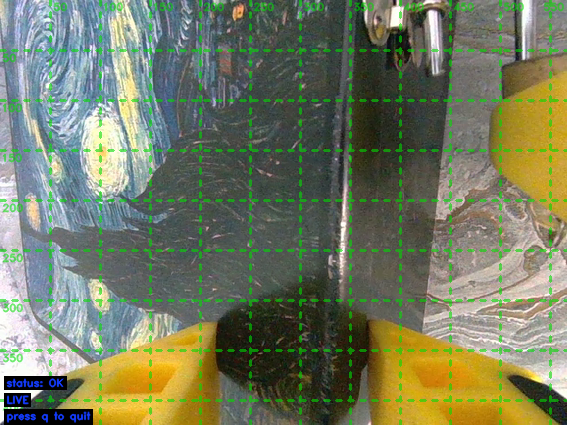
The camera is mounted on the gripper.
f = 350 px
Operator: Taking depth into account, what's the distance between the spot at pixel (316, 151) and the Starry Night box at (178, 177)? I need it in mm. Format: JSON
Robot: {"answer_mm": 44}
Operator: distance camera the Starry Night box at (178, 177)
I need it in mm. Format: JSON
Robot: {"answer_mm": 93}
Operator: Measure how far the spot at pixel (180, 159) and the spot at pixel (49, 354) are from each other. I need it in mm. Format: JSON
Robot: {"answer_mm": 456}
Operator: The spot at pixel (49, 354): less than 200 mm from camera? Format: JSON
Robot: {"answer": false}
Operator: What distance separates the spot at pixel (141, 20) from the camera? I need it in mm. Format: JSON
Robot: {"answer_mm": 94}
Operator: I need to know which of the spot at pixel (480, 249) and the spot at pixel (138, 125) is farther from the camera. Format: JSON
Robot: {"answer": "spot at pixel (480, 249)"}
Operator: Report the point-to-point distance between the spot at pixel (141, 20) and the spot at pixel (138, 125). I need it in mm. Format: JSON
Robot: {"answer_mm": 28}
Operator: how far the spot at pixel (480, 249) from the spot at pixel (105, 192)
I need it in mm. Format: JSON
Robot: {"answer_mm": 137}
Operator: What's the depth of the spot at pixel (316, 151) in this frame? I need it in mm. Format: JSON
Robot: {"answer_mm": 66}
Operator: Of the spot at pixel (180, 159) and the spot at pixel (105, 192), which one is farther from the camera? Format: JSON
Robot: {"answer": "spot at pixel (105, 192)"}
